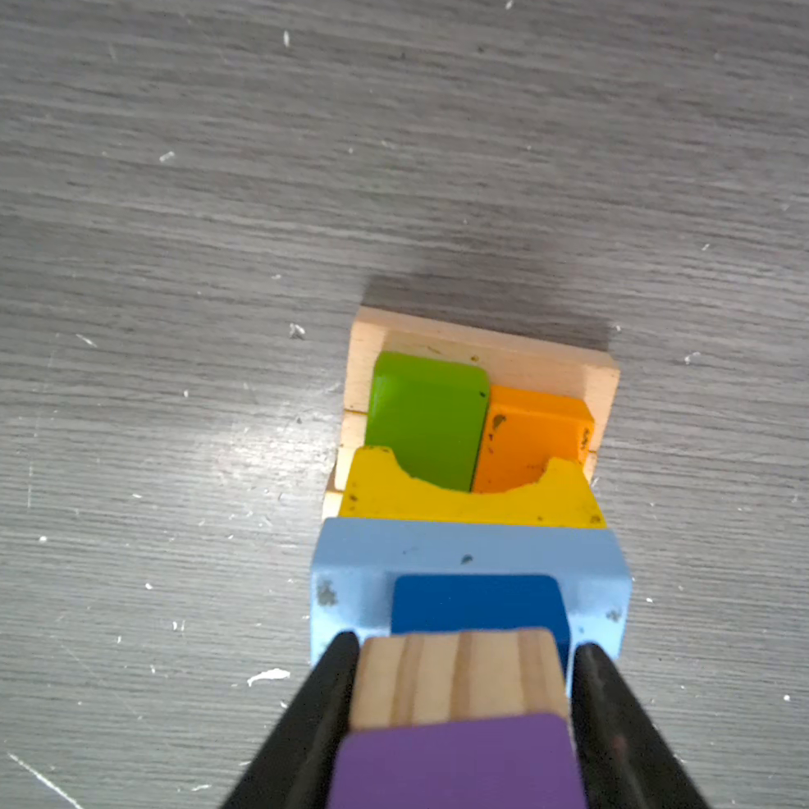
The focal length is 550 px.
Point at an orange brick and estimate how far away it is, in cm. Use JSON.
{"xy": [539, 426], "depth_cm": 14.2}
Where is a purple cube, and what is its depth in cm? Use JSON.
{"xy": [457, 782], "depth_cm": 6.4}
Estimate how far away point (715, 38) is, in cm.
14.0
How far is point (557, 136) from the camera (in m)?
0.146
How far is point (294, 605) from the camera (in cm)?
19.3
